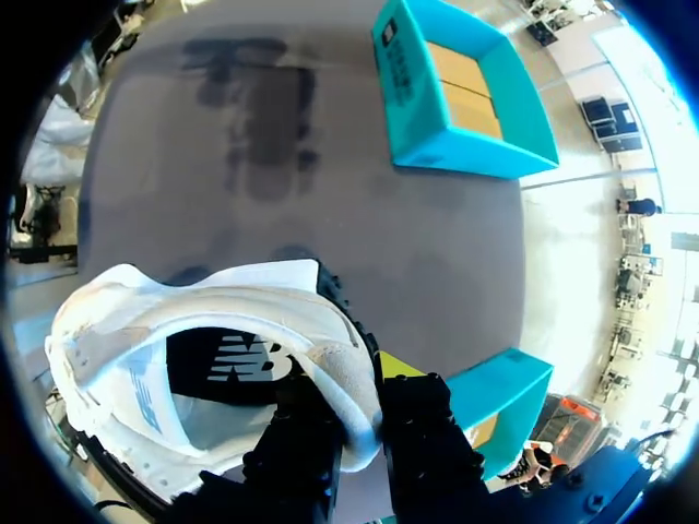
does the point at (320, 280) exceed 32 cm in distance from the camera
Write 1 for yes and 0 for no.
0

